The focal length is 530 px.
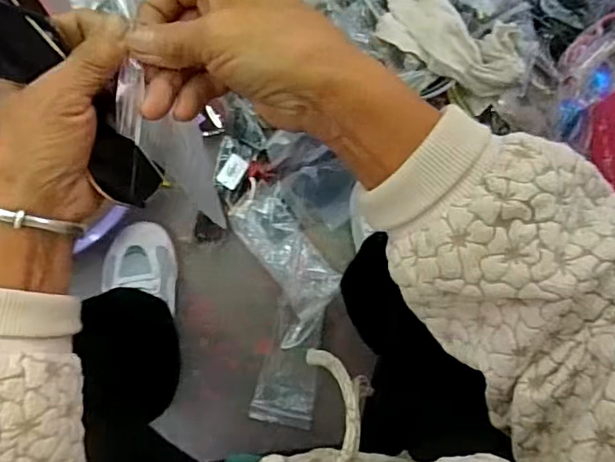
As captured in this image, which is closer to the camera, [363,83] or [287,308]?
[363,83]

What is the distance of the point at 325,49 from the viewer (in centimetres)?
22.2

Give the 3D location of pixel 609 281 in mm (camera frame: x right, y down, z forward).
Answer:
(132, 21, 230)

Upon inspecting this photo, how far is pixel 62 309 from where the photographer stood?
11.10 inches

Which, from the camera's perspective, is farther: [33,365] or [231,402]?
[231,402]

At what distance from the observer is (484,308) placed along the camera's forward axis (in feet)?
0.82

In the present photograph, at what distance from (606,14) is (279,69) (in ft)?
2.35

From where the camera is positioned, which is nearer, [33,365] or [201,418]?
[33,365]

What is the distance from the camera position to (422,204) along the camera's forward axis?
23.8 cm

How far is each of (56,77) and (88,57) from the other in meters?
0.02

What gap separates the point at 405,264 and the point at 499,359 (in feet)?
0.20

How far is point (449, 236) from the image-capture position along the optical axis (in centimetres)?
22.6

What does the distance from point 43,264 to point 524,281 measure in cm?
22.7

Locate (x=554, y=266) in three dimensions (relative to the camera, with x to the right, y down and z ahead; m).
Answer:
(0.102, 0.014, 0.217)

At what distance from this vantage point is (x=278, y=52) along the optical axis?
0.722ft

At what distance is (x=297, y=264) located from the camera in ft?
2.37

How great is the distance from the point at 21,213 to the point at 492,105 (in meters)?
0.64

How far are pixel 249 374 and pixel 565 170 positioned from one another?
58.0cm

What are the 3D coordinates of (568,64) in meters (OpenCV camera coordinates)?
(0.363, -0.233, 0.711)

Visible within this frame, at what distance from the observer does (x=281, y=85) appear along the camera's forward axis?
0.753 ft

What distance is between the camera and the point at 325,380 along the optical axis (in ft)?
2.35
